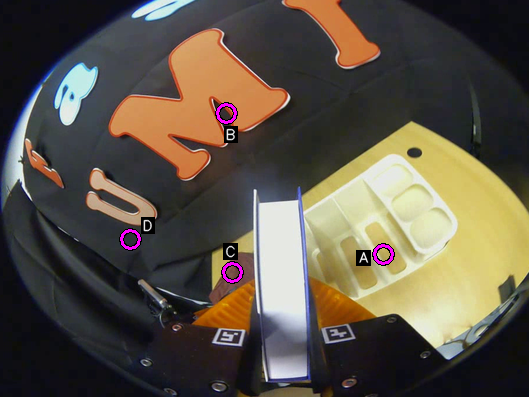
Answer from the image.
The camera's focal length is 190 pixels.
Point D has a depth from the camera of 57 centimeters.
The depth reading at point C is 57 centimeters.
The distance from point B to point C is 52 centimeters.
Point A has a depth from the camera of 38 centimeters.
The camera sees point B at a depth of 33 centimeters.
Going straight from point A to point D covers 82 centimeters.
